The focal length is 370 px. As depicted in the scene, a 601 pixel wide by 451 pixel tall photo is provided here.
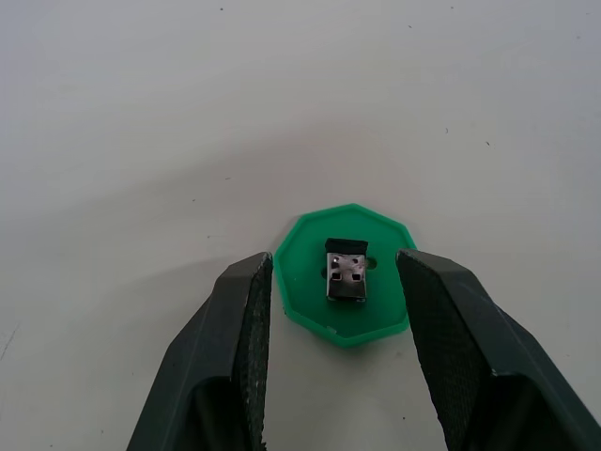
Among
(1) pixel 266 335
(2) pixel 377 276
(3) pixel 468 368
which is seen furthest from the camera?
(2) pixel 377 276

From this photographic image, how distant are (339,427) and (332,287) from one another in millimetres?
36

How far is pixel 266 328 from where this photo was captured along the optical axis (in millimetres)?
85

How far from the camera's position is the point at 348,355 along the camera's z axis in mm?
102

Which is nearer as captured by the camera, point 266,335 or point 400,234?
point 266,335

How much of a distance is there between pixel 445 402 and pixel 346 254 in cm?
5.3

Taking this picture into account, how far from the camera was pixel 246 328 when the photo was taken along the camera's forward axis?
0.067 m

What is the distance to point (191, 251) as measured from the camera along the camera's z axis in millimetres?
123

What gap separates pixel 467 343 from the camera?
2.51 inches

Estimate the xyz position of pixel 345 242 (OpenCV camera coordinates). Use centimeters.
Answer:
(1.4, 0.4, 11.9)

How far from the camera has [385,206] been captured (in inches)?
5.09

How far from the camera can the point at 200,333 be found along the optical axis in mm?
66

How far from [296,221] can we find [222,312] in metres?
0.063

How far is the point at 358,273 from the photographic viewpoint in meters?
0.110

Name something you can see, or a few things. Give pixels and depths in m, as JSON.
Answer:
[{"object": "tiny receiver", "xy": [346, 276], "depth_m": 0.110}, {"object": "round green disc", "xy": [310, 283], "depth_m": 0.114}]

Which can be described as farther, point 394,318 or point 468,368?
point 394,318

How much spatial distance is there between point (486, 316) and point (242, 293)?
0.146 feet

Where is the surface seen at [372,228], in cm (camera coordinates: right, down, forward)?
(2.4, 0.0, 12.5)
